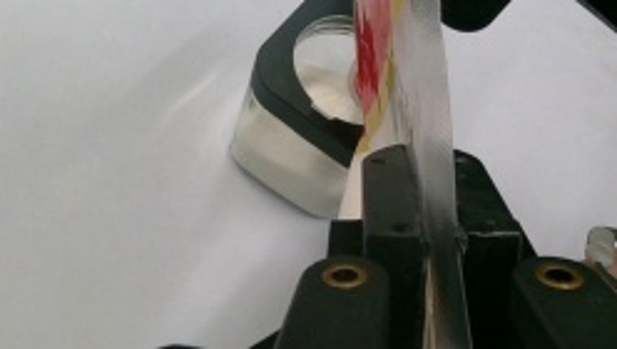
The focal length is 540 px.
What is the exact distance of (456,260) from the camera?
0.080m

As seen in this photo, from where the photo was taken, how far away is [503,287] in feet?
0.263

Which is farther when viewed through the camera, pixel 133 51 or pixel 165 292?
pixel 133 51

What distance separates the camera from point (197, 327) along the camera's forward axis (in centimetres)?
25.4

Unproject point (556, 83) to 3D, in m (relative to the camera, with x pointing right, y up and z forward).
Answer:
(0.184, 0.067, 0.384)

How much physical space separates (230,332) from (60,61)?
0.163 meters

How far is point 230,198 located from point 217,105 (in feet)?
0.177

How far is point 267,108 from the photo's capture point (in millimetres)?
231

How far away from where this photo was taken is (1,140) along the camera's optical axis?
0.872 feet

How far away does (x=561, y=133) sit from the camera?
366 millimetres

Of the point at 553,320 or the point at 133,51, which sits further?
the point at 133,51

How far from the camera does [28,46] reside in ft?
0.946

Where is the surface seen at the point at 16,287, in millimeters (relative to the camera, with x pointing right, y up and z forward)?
(-125, -49, 243)

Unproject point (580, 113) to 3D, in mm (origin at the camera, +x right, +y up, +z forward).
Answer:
(201, 45, 379)

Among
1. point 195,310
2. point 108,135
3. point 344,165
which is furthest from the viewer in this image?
point 108,135

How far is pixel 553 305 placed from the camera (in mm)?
65

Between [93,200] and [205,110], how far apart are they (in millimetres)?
74

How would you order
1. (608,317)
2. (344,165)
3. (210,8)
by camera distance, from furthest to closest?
1. (210,8)
2. (344,165)
3. (608,317)

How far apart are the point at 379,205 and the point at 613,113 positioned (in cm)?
37.7

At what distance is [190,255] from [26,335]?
74 millimetres

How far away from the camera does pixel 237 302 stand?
26.3 centimetres

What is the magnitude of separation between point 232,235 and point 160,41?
11.8 cm
